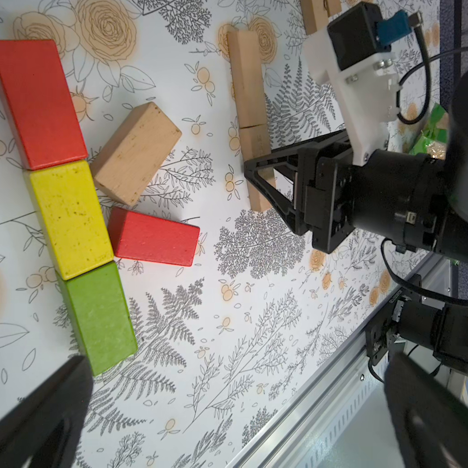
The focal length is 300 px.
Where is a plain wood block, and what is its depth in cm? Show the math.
Location: (126, 164)
Opposite edges: (105, 192), (165, 116)
Apparent span = sqrt((165 - 105)^2 + (192 - 116)^2) = 97 px
True span ≈ 6.0 cm
Depth = focal length * true span / apparent span = 300 * 6.0 / 97 = 18.6 cm
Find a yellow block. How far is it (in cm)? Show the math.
Location: (60, 186)
Opposite edges: (55, 166), (86, 272)
Apparent span = sqrt((86 - 55)^2 + (272 - 166)^2) = 110 px
True span ≈ 5.9 cm
Depth = focal length * true span / apparent span = 300 * 5.9 / 110 = 16.1 cm
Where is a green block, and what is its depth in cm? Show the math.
Location: (93, 293)
Opposite edges: (87, 272), (113, 365)
Apparent span = sqrt((113 - 87)^2 + (365 - 272)^2) = 97 px
True span ≈ 6.0 cm
Depth = focal length * true span / apparent span = 300 * 6.0 / 97 = 18.6 cm
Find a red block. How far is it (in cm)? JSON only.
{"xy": [24, 61], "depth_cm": 15.0}
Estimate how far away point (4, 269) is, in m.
0.175
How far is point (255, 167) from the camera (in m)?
0.270
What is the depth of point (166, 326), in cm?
24.6
